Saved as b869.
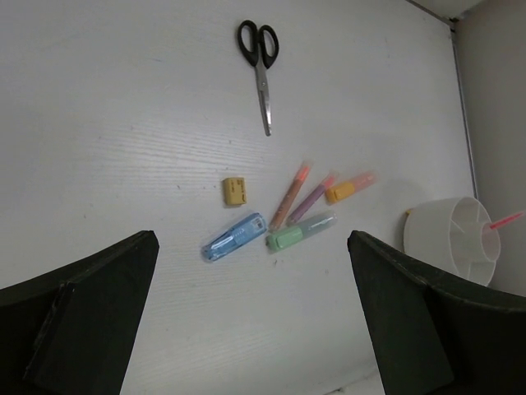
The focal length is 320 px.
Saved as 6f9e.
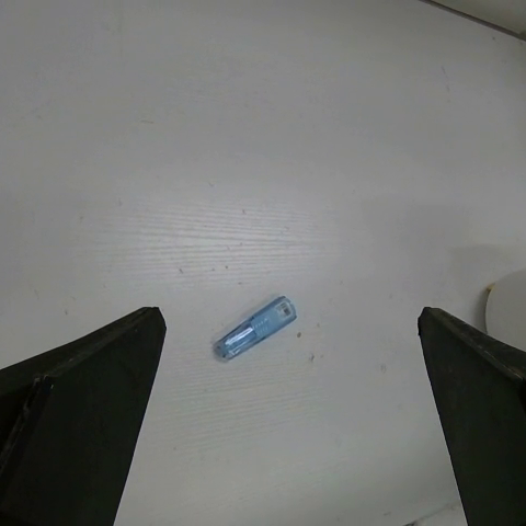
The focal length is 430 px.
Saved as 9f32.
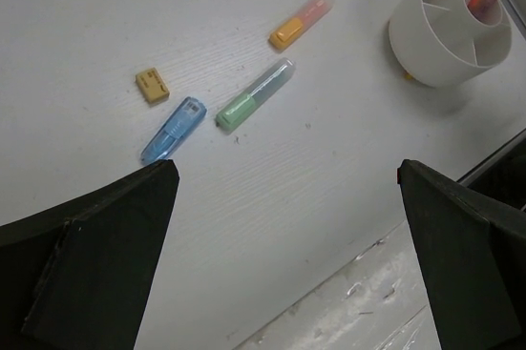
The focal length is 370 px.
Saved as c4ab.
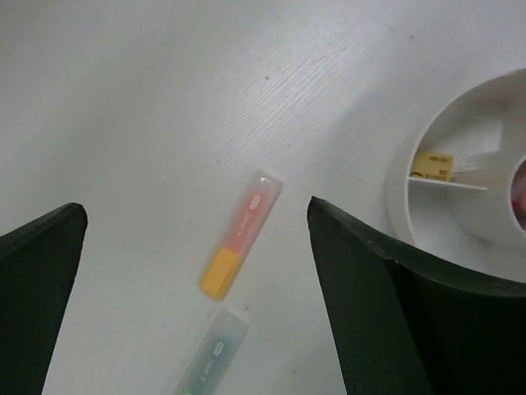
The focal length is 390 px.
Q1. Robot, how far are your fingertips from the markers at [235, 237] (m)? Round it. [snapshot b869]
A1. 0.23

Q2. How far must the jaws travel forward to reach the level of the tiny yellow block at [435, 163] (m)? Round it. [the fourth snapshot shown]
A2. 0.09

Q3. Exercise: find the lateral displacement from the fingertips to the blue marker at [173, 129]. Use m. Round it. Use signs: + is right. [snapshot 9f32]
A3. -0.13

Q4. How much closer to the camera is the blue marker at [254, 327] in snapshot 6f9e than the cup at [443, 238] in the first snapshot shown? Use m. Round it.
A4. 0.08

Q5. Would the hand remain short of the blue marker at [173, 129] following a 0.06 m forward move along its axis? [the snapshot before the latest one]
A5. Yes

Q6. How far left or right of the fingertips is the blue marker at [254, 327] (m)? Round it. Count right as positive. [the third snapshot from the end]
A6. -0.04

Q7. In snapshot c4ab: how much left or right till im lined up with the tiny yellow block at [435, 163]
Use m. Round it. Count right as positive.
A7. +0.16

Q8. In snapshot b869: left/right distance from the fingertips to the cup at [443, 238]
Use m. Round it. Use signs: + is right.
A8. +0.27

